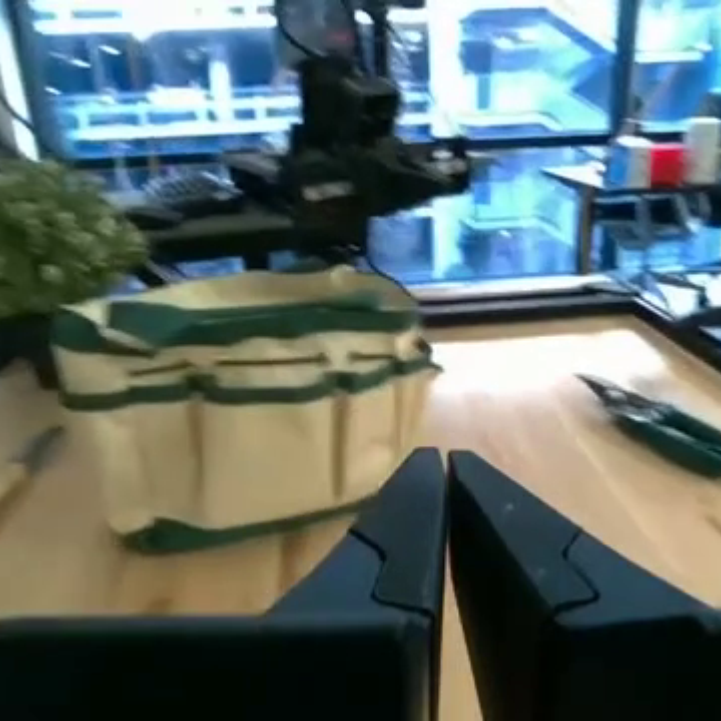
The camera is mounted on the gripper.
Is the bag near (x=247, y=379) narrow enough for the fingers, given they open to 40 cm? (yes/no)
Yes

In which horizontal direction must the dark pot near (x=25, y=329) be translated to be centred in the frame?
Right

To reach the dark pot near (x=25, y=329), does the bag near (x=247, y=379) need to go left or right, judging by the image?
Left

